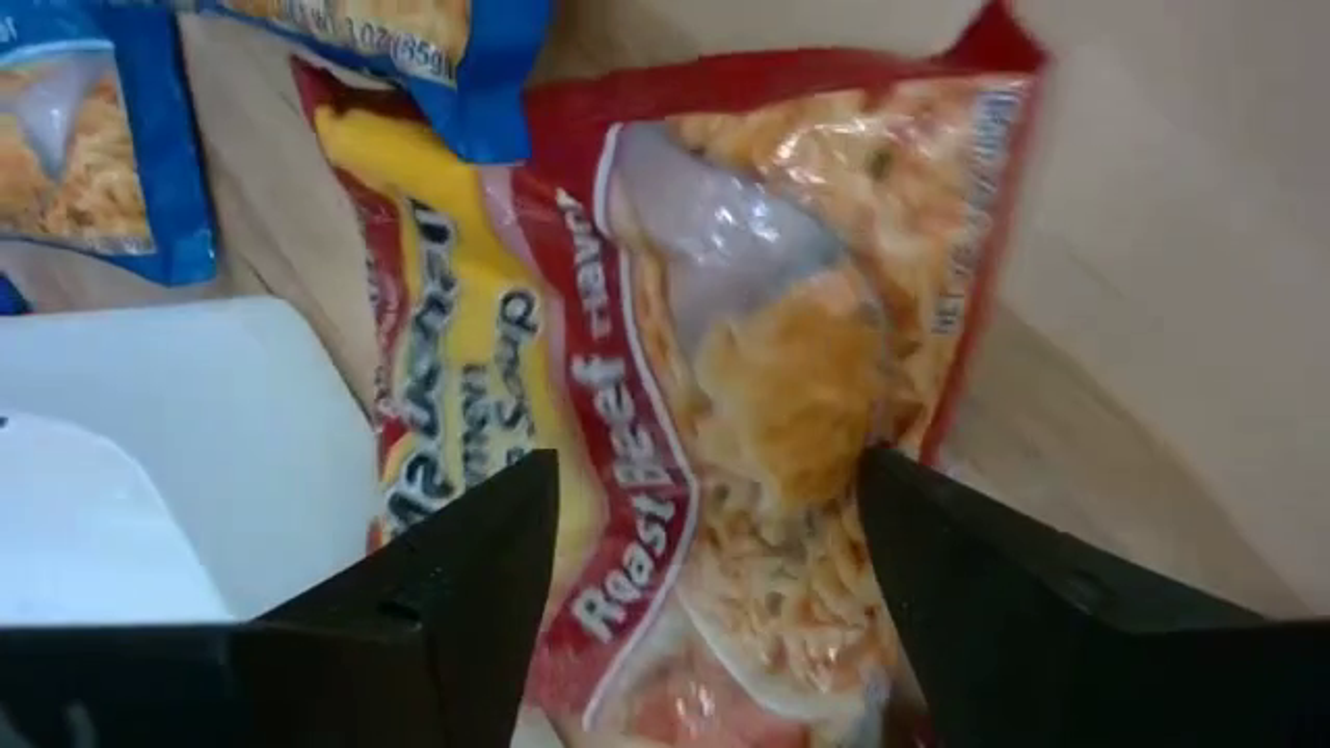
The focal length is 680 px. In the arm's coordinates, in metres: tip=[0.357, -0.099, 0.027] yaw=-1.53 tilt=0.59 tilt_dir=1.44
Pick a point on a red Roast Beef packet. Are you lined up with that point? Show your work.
Red Roast Beef packet: pixel (728, 375)
Where the gripper would land: (727, 484)
Error right in the image ≈ 0.001 m
Error up in the image ≈ 0.019 m
Image right, in the arm's axes = (cos(yaw), sin(yaw)) = (cos(-1.53), sin(-1.53)) = (0.041, -0.999)
Image up, in the arm's axes = (-sin(yaw), cos(yaw)) = (0.999, 0.041)
Move = error right × image right + error up × image up = 0.001 × (0.041, -0.999) + 0.019 × (0.999, 0.041) = (0.019, 0.000) m
Target = tip + move = (0.357, -0.099) + (0.019, 0.000) = (0.376, -0.099) m
Length of the move = √(0.019² + 0.000²) = 0.019 m
Lined up (within 0.02 m)? 0.019 < 0.02, so yes
